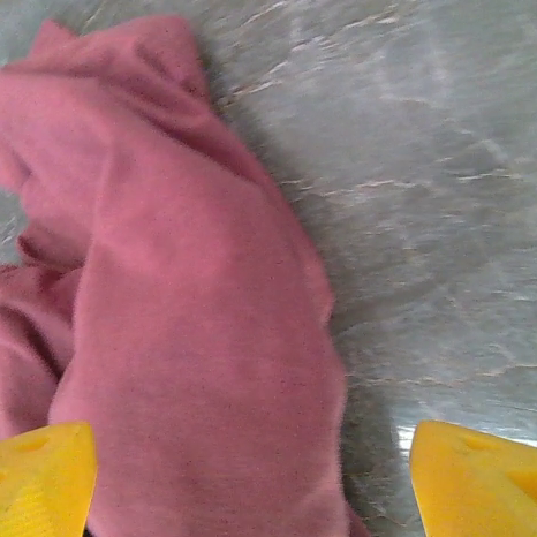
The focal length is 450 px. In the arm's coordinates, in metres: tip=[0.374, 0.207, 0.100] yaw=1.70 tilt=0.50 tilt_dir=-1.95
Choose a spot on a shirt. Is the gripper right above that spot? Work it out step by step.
Shirt: pixel (189, 347)
Where the gripper would land: (306, 375)
Error right in the image ≈ -0.028 m
Error up in the image ≈ 0.010 m
Image right, in the arm's axes = (cos(yaw), sin(yaw)) = (cos(1.70), sin(1.70)) = (-0.129, 0.992)
Image up, in the arm's axes = (-sin(yaw), cos(yaw)) = (-0.992, -0.129)
Move = error right × image right + error up × image up = -0.028 × (-0.129, 0.992) + 0.010 × (-0.992, -0.129) = (-0.006, -0.029) m
Goal = tip + move = (0.374, 0.207) + (-0.006, -0.029) = (0.368, 0.178) m
Distance to move = √((-0.006)² + (-0.029)²) = 0.030 m
Lined up (within 0.02 m)? 0.030 ≥ 0.02, so no
